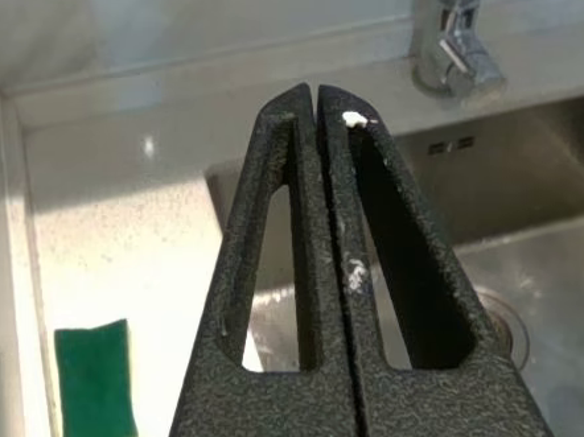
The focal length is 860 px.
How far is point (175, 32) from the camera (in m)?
0.79
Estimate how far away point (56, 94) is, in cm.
80.0
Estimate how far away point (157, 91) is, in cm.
82.4
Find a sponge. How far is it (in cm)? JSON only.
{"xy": [90, 350], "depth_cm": 64.0}
